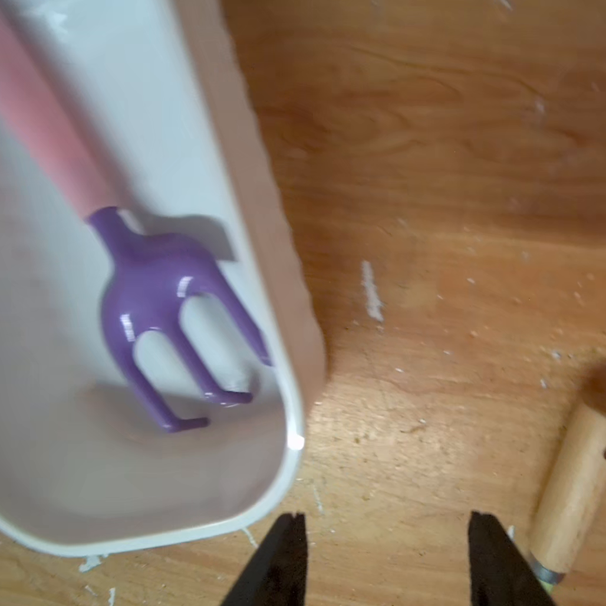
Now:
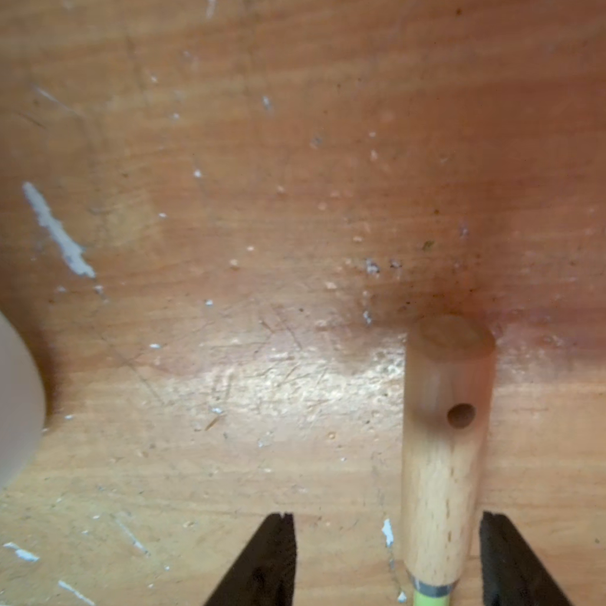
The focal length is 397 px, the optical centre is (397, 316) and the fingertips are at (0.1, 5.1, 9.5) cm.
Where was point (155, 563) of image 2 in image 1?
[325, 525]
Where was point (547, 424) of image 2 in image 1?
out of view
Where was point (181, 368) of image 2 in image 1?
[410, 388]
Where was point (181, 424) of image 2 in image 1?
[393, 425]
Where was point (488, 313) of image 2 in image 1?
out of view
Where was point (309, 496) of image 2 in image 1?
[462, 496]
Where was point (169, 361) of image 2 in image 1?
[404, 381]
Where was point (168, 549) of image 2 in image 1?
[341, 516]
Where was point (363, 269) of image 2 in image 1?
[550, 354]
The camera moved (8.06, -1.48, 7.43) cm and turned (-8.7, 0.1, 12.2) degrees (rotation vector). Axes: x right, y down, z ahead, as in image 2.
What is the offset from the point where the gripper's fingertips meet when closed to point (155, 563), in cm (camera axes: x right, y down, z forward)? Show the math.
In image 1: (325, 525)
Lens distortion: small
Corrected for the turn = (325, 525) rotated by (8.7, -0.1, -12.2) degrees = (366, 463)
Shift in x = 366 - 155 = 211 px
Pixels from centre = 366 - 397 = -31 px
Depth = (focal length * move right - pixels from centre * move ahead) / shift = (397 * 8.06 - (-31) * 7.43) / 211 = (3199.82 - (-230.33)) / 211 = 3430.15 / 211 = 16.3 cm
Right of the camera: about -9.9 cm
Down from the camera: about 9.5 cm
From the fingertips = (right, down, depth) - fingertips = (-9.9, 9.5, 16.3) - (0.1, 5.1, 9.5) = (-10.0, 4.4, 6.8) cm
Is that point where the fingertips would close? no
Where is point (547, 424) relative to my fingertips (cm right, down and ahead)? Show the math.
In image 1: out of view, so can't triangulate
Depth by eye: about 12.6 cm
Right of the camera: about 4.8 cm
Down from the camera: about 3.2 cm
From the fingertips = (right, down, depth) - fingertips = (4.8, 3.2, 12.6) - (0.1, 5.1, 9.5) = (4.7, -1.9, 3.1) cm
Is that point where the fingertips would close? no
